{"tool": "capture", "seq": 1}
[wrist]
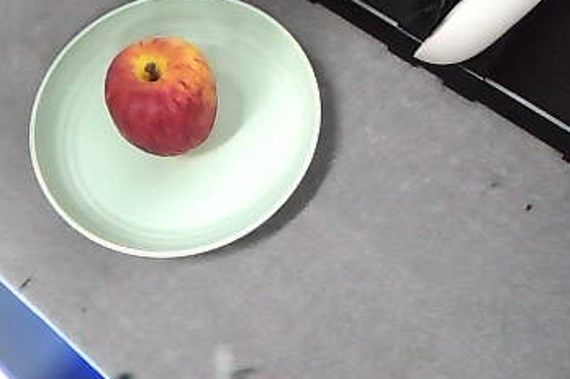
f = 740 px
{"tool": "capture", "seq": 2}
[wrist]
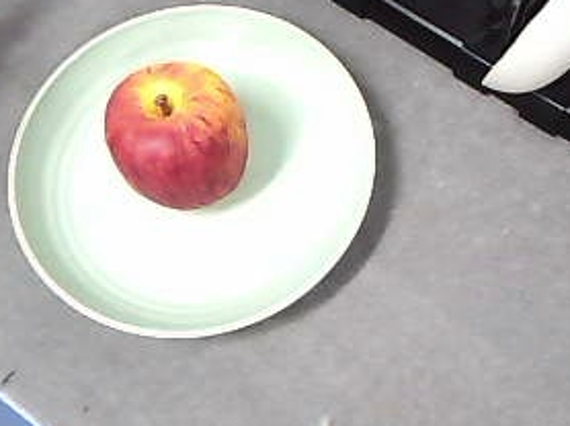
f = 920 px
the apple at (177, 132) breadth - 0.07 m
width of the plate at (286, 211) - 0.20 m
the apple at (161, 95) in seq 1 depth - 0.45 m
